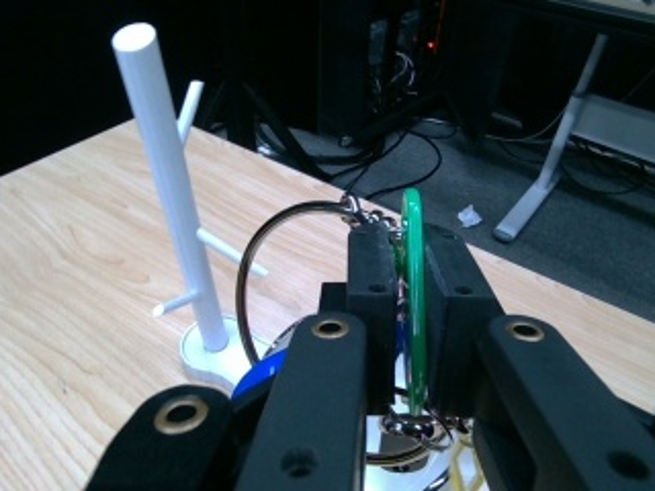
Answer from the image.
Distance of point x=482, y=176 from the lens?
1.63 meters.
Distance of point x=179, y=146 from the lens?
0.26 meters.
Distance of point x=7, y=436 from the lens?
0.35 meters.
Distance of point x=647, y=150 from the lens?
1.27 meters.
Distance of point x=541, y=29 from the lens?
1.63 meters.
